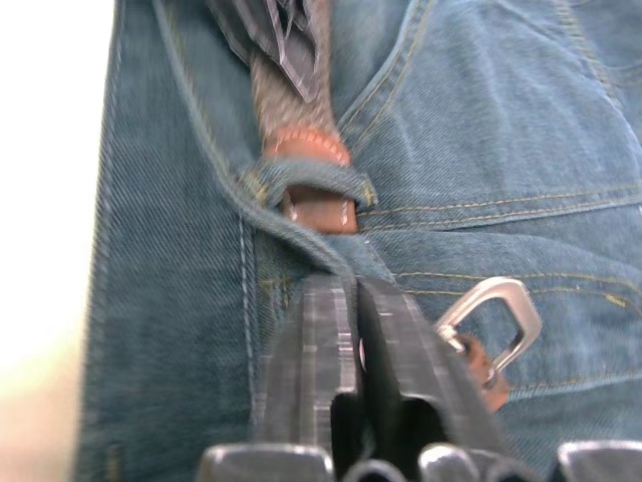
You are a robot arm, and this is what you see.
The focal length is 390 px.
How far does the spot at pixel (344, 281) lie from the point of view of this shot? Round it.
That's 9 cm.
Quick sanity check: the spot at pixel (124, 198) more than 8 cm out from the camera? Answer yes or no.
Yes
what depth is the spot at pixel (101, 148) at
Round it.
Roughly 12 cm from the viewpoint.
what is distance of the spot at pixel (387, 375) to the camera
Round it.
It's 6 cm away.
